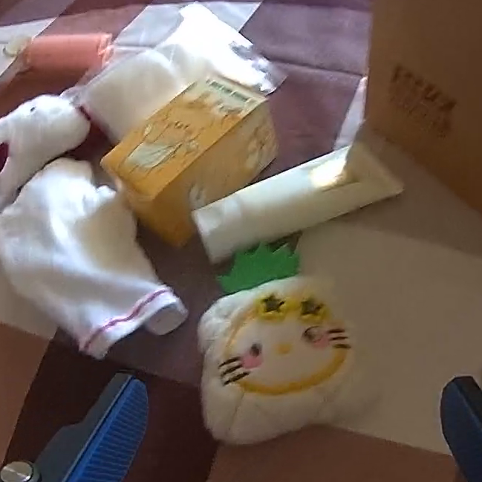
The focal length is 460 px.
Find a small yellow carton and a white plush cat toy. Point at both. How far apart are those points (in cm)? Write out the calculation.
Small yellow carton: at (212, 137), depth ≈ 21.8 cm
White plush cat toy: at (278, 342), depth ≈ 18.0 cm
Difference across the image ≈ 9.9 cm
Depth difference = 21.8 - 18.0 = 3.8 cm
Distance = √(difference across the image² + depth difference²) = √(9.9² + 3.8²) = 10.6 cm
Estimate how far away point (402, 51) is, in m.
0.211
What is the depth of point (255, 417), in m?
0.173
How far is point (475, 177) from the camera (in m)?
0.228
